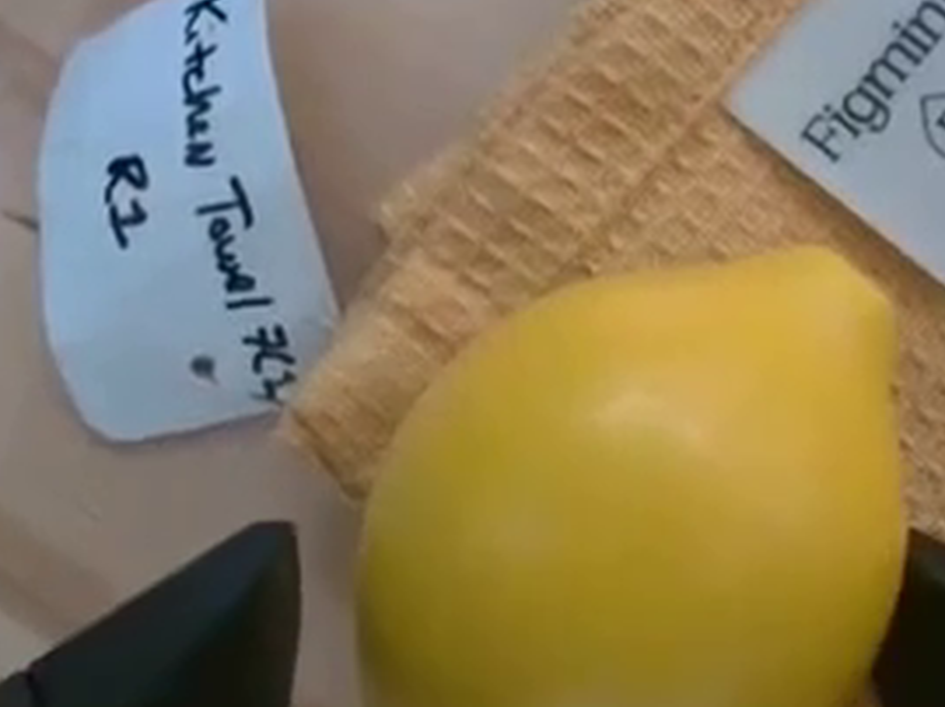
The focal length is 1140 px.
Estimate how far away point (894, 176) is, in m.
0.108
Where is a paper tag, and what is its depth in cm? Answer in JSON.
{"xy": [176, 208], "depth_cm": 12.4}
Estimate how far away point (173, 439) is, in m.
0.134
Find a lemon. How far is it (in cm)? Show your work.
Location: (631, 540)
Edges: (360, 561), (905, 532)
Span in pixels = √((905 − 360)² + (561 − 532)²) = 546 px
True span ≈ 4.4 cm
Distance = focal length × true span / span in pixels = 1140 × 4.4 / 546 = 9.2 cm
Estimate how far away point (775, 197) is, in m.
0.110
